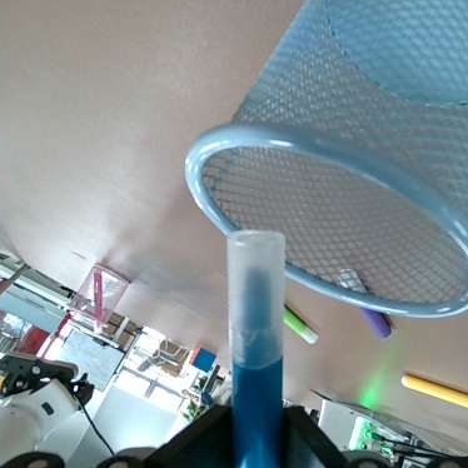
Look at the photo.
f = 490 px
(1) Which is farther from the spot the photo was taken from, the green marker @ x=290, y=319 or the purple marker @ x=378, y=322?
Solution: the green marker
